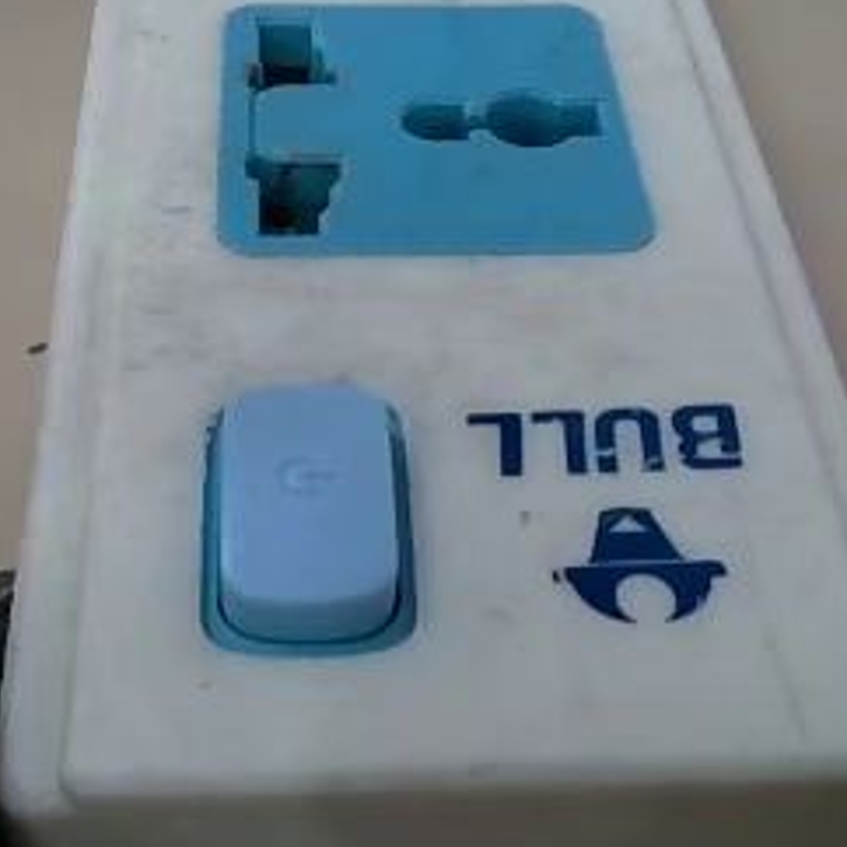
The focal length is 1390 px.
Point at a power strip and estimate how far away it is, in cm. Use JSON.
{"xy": [470, 624], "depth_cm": 7.8}
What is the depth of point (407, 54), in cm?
11.1
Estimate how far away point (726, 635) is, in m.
0.08
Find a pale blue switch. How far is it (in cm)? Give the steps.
Position in the image: (306, 537)
Edges: (215, 520), (397, 510)
Apparent span = √((397 - 215)² + (520 - 510)²) = 182 px
Physical span ≈ 1.0 cm
Distance = focal length · physical span / apparent span = 1390 · 1.0 / 182 = 7.6 cm
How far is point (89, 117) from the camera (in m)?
0.11
